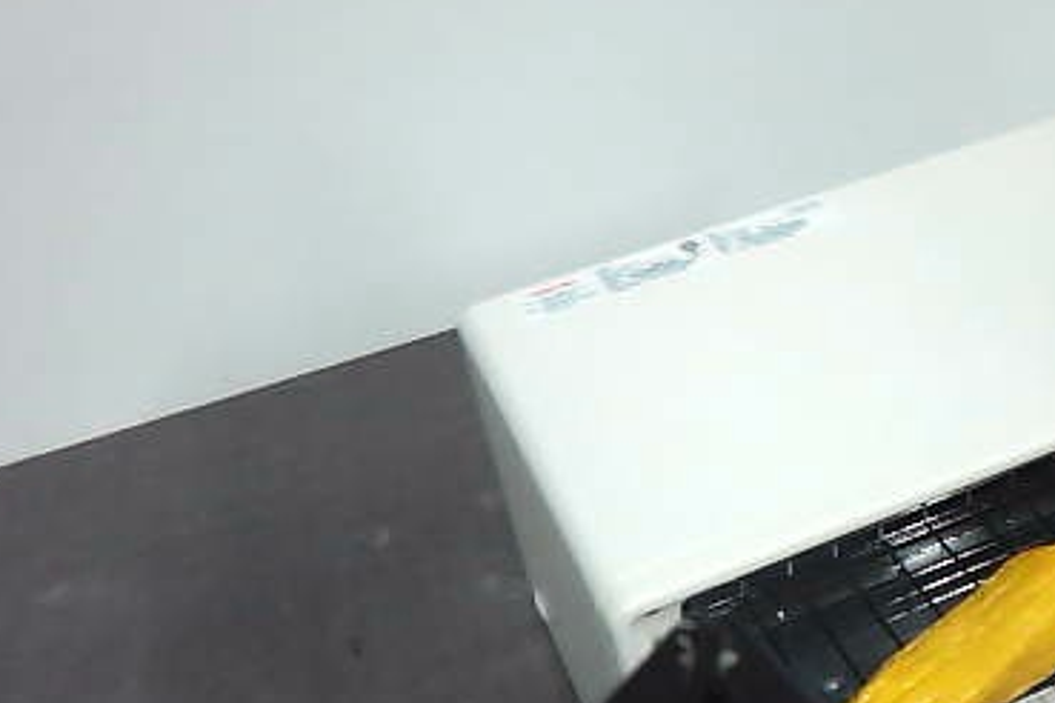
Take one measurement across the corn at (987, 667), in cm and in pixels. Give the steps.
Real size ≈ 4.0 cm
Endpoints: (944, 615), (1013, 699)
Apparent size = √((1013 − 944)² + (699 − 615)²) = 109 px
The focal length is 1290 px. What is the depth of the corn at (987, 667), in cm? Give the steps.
Distance from the camera = focal length × real size / apparent size = 1290 × 4.0 / 109 = 47.3 cm
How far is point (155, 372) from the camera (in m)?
0.860
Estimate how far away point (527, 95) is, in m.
0.832
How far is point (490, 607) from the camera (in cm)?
69.9
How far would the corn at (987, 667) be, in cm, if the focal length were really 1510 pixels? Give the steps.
Distance from the camera = focal length × real size / apparent size = 1510 × 4.0 / 109 = 55.4 cm
